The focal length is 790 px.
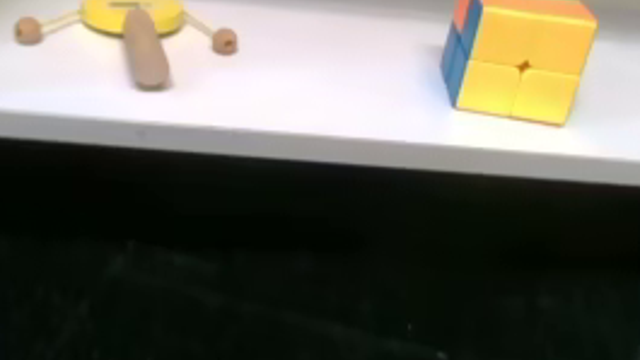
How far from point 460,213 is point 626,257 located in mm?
86

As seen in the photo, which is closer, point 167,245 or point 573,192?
point 167,245

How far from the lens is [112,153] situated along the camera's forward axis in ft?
1.414

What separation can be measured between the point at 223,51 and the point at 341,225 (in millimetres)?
111

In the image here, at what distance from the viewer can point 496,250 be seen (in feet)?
1.368

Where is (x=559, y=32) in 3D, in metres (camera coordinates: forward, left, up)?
(0.327, -0.096, 0.061)

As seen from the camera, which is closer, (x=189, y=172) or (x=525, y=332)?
(x=525, y=332)

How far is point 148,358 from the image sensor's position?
31.4cm

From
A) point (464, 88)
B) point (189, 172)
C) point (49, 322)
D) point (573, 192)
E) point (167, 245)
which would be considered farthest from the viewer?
point (573, 192)

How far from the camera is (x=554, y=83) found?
34.0 cm

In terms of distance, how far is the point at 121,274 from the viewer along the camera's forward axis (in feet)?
1.157

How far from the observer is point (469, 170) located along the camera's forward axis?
329 mm

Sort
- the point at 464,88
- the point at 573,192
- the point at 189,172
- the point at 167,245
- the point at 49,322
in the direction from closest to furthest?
the point at 49,322 < the point at 464,88 < the point at 167,245 < the point at 189,172 < the point at 573,192

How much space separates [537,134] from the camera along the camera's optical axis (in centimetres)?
34.7

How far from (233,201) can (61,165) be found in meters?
0.095

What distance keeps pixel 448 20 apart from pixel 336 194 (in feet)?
0.389

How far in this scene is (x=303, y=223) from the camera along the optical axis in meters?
0.408

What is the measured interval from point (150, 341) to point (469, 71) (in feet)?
0.571

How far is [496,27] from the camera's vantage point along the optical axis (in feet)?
1.074

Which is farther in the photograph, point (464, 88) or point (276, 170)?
point (276, 170)

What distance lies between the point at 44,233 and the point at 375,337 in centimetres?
15.8

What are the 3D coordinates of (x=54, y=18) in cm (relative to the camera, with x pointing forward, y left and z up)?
(36.5, 12.8, 7.8)

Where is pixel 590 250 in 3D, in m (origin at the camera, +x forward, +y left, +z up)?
(0.432, -0.140, -0.035)
